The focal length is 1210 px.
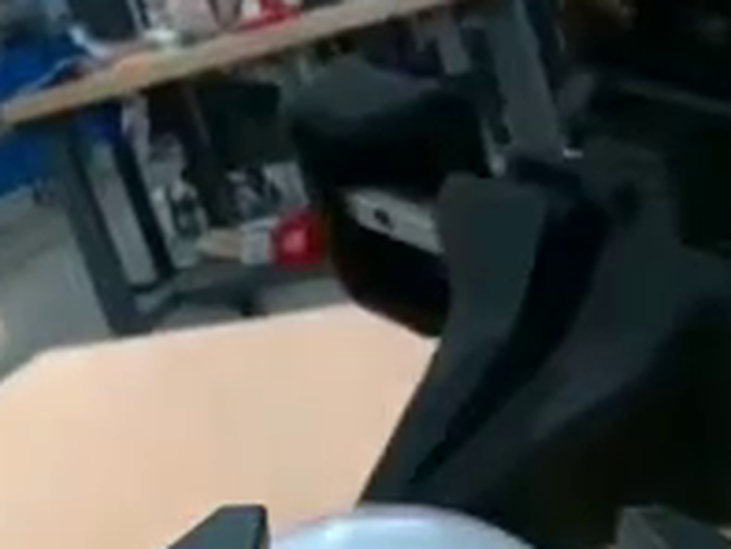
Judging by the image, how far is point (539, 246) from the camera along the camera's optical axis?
20.8 centimetres

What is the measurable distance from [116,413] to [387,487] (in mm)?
979

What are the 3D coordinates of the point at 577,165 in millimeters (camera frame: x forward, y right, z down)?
(219, 38, -19)

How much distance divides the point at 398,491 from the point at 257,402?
0.87 m

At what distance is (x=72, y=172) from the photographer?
9.548ft

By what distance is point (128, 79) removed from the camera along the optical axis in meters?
2.53

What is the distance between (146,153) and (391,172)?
332.2 cm

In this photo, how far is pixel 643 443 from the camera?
19.6 cm

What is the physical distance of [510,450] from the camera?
7.48 inches

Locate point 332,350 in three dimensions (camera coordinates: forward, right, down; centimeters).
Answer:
(112.3, -3.2, 7.2)

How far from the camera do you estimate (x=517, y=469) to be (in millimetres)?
189

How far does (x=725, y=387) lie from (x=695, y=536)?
0.337 ft

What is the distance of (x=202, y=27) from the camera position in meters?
2.65

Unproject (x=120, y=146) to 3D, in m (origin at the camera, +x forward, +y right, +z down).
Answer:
(3.356, -0.683, -0.352)

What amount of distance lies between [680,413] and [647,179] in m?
0.04

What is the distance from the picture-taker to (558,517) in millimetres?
196

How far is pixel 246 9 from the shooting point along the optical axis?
2.55m
